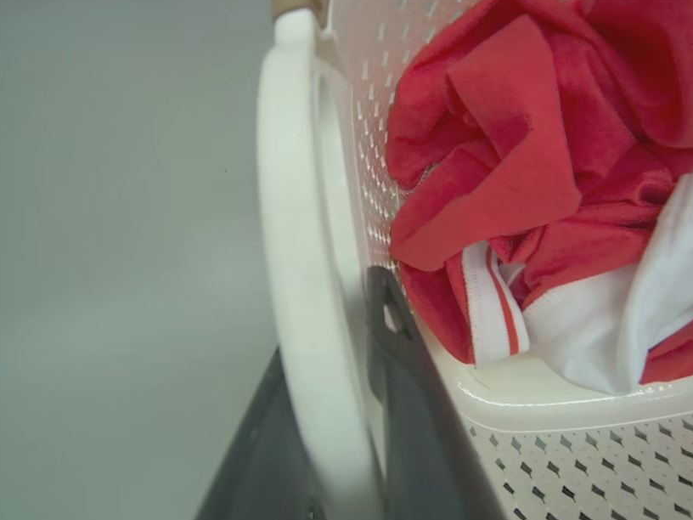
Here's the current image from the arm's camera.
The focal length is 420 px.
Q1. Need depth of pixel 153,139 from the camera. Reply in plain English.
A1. Looking through the camera, pixel 153,139 is about 38.3 centimetres away.

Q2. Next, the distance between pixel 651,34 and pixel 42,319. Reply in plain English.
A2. The direct distance between pixel 651,34 and pixel 42,319 works out to 46.1 centimetres.

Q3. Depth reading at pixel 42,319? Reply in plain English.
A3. The distance from the camera to pixel 42,319 is 37.2 centimetres.

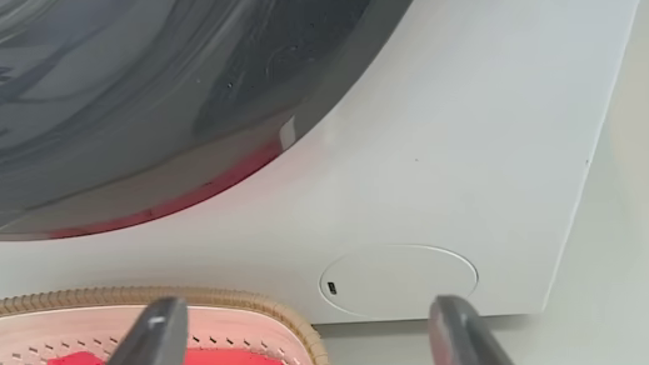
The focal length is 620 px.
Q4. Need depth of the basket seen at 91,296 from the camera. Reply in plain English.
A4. Looking through the camera, the basket seen at 91,296 is about 39.8 centimetres away.

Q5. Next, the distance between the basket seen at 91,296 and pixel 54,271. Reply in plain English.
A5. The direct distance between the basket seen at 91,296 and pixel 54,271 works out to 4.1 centimetres.

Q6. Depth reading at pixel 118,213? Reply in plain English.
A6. The distance from the camera to pixel 118,213 is 32.6 centimetres.

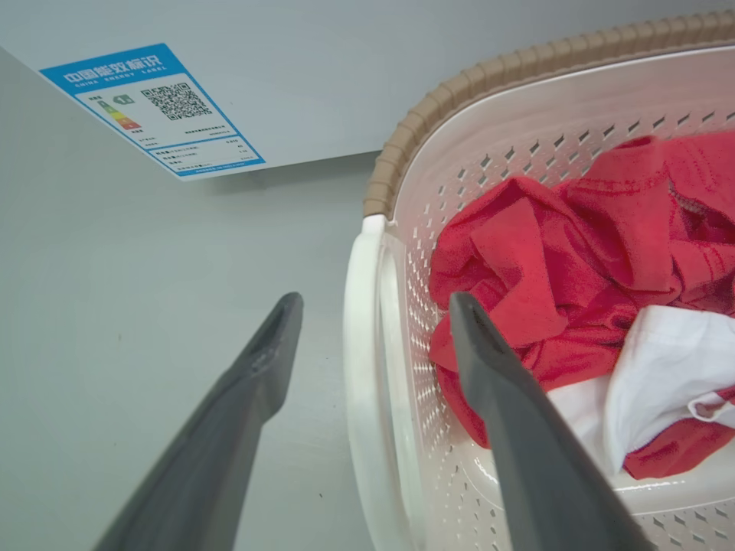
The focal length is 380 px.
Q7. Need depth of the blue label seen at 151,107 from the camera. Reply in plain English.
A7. Looking through the camera, the blue label seen at 151,107 is about 20.6 centimetres away.

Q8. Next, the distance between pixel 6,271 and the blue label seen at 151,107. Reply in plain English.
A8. The direct distance between pixel 6,271 and the blue label seen at 151,107 works out to 28.0 centimetres.

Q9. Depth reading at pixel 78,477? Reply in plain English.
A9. The distance from the camera to pixel 78,477 is 28.7 centimetres.

